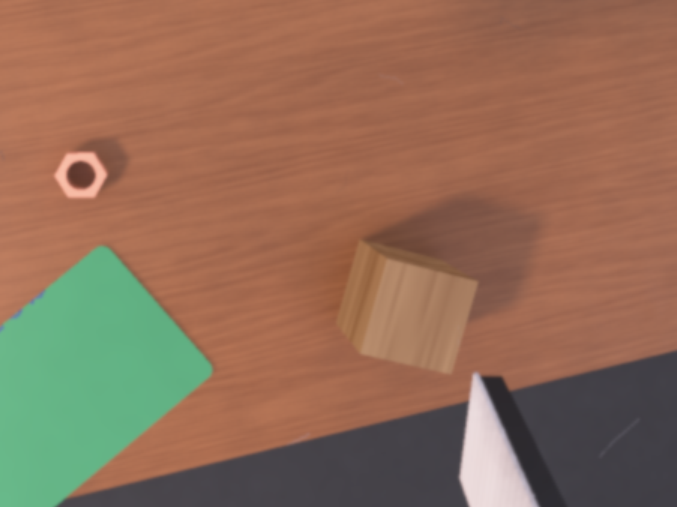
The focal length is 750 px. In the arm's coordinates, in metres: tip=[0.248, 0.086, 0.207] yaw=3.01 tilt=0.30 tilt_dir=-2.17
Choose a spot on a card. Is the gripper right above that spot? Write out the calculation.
Card: at (51, 395)
Going straight down, the gripper lands at: (166, 247)
Gap right in the picture ≈ -0.035 m
Gap up in the picture ≈ -0.044 m
Picture right, in the arm's axes = (cos(yaw), sin(yaw)) = (cos(3.01), sin(3.01)) = (-0.991, 0.131)
Picture up, in the arm's axes = (-sin(yaw), cos(yaw)) = (-0.131, -0.991)
Move = gap right × picture right + gap up × picture up = -0.035 × (-0.991, 0.131) + (-0.044) × (-0.131, -0.991) = (0.040, 0.039) m
Goal = tip + move = (0.248, 0.086) + (0.040, 0.039) = (0.288, 0.125) m
Distance to move = √(0.040² + 0.039²) = 0.056 m
Lined up (within 0.02 m)? 0.056 ≥ 0.02, so no
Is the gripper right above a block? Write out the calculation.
Block: at (406, 306)
Going straight down, the gripper lands at: (166, 247)
Gap right in the picture ≈ 0.066 m
Gap up in the picture ≈ -0.012 m
Picture right, in the arm's axes = (cos(yaw), sin(yaw)) = (cos(3.01), sin(3.01)) = (-0.991, 0.131)
Picture up, in the arm's axes = (-sin(yaw), cos(yaw)) = (-0.131, -0.991)
Move = gap right × picture right + gap up × picture up = 0.066 × (-0.991, 0.131) + (-0.012) × (-0.131, -0.991) = (-0.064, 0.021) m
Goal = tip + move = (0.248, 0.086) + (-0.064, 0.021) = (0.184, 0.107) m
Distance to move = √((-0.064)² + 0.021²) = 0.067 m
Lined up (within 0.02 m)? 0.067 ≥ 0.02, so no
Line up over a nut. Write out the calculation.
Nut: at (75, 189)
Going straight down, the gripper lands at: (166, 247)
Gap right in the picture ≈ -0.027 m
Gap up in the picture ≈ 0.020 m
Picture right, in the arm's axes = (cos(yaw), sin(yaw)) = (cos(3.01), sin(3.01)) = (-0.991, 0.131)
Picture up, in the arm's axes = (-sin(yaw), cos(yaw)) = (-0.131, -0.991)
Move = gap right × picture right + gap up × picture up = -0.027 × (-0.991, 0.131) + 0.020 × (-0.131, -0.991) = (0.024, -0.023) m
Goal = tip + move = (0.248, 0.086) + (0.024, -0.023) = (0.272, 0.063) m
Distance to move = √(0.024² + (-0.023)²) = 0.033 m
Lined up before the move (within 0.02 m)? 0.033 ≥ 0.02, so no
